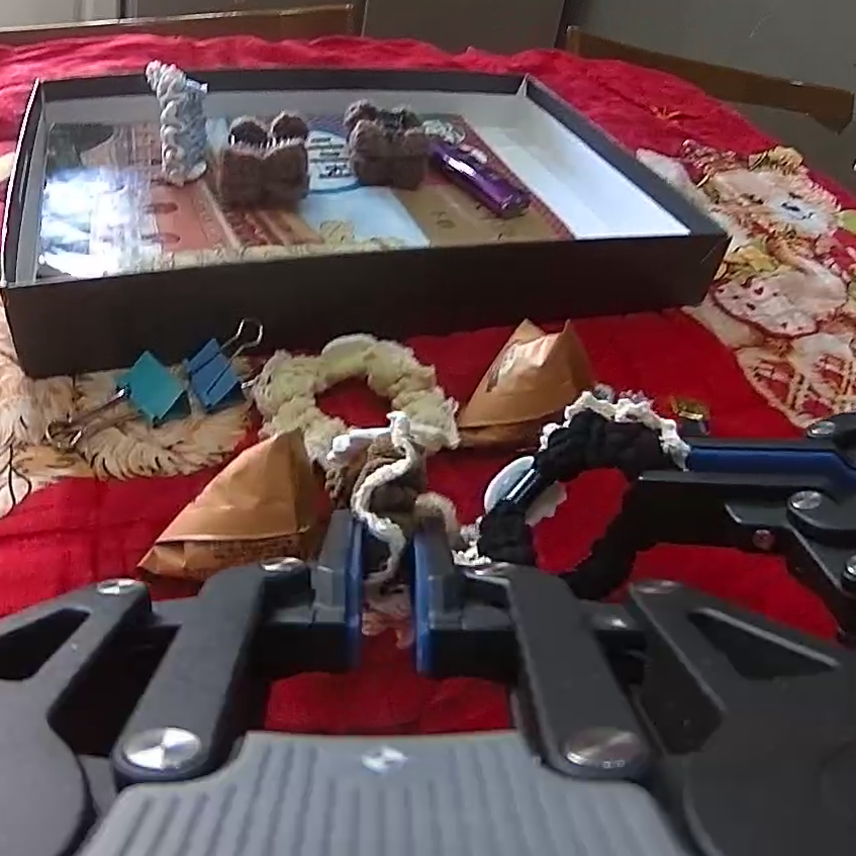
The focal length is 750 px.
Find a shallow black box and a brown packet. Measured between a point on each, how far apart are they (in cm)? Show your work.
Shallow black box: at (71, 325), depth ≈ 24.4 cm
Brown packet: at (537, 376), depth ≈ 23.4 cm
Offset across the image ≈ 15.7 cm
Depth offset = 24.4 − 23.4 = 1.0 cm
Total distance = √(offset across the image² + depth offset²) = √(15.7² + 1.0²) = 15.7 cm
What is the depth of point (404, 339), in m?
0.30
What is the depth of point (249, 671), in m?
0.08
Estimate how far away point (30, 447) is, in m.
0.23
